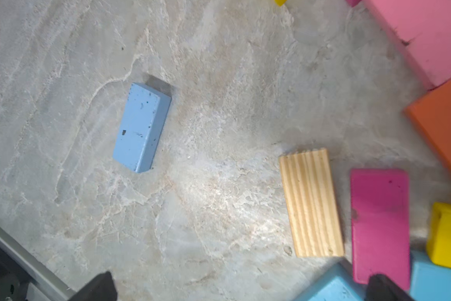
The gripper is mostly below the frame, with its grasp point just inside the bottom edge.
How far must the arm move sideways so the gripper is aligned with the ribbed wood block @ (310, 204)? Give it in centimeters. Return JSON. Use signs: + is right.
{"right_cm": 3.9}
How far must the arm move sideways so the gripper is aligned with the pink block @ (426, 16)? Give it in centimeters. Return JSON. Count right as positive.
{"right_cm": 9.0}
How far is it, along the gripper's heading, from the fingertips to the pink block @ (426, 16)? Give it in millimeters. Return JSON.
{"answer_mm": 81}
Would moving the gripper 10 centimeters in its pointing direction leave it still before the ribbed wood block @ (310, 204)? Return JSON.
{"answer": false}
